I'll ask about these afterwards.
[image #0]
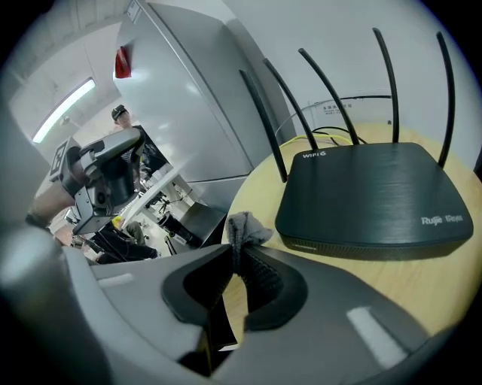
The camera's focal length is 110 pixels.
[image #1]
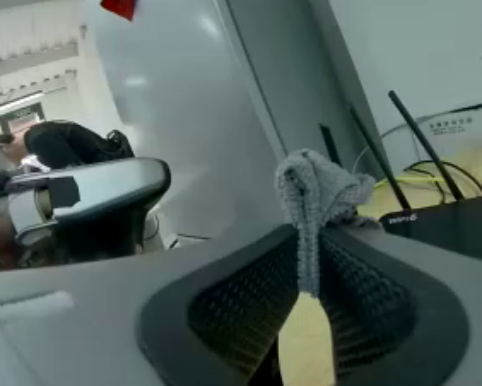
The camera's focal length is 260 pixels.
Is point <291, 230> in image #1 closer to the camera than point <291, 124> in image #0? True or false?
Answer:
True.
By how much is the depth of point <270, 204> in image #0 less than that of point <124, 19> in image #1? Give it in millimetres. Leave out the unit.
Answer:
333
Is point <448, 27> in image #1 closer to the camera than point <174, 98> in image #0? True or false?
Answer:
False.
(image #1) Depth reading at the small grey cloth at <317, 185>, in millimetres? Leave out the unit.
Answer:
103
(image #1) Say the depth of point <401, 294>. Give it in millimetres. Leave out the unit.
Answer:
62
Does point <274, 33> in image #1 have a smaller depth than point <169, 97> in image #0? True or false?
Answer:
False.
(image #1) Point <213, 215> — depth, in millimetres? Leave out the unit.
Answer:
671
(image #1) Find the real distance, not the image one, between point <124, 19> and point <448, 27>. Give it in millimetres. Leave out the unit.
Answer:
731
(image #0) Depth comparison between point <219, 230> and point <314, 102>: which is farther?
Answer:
point <219, 230>
